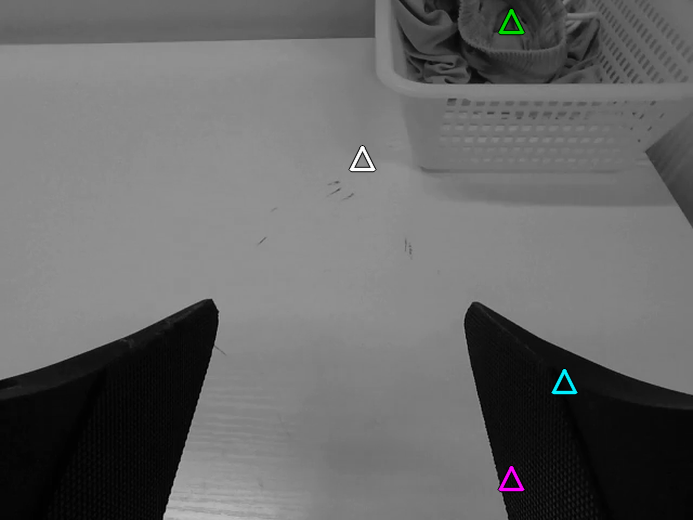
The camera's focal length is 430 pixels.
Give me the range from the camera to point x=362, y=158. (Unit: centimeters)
39.9 centimetres

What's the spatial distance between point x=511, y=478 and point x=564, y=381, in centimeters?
3.9 centimetres

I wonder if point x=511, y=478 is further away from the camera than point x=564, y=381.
yes

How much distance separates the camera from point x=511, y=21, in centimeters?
46.2 centimetres

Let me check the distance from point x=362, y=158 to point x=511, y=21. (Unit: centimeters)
24.3 centimetres

